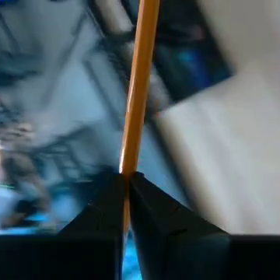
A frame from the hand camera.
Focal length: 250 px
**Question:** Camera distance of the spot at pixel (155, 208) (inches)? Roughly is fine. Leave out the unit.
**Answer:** 3

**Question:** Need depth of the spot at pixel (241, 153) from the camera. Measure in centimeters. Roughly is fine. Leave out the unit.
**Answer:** 31

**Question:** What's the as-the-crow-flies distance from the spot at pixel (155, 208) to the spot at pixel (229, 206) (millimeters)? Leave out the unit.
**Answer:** 320

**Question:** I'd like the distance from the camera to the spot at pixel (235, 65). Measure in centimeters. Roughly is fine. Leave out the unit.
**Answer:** 27

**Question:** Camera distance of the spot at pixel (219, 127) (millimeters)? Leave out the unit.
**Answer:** 317

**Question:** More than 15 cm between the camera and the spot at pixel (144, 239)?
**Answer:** No.

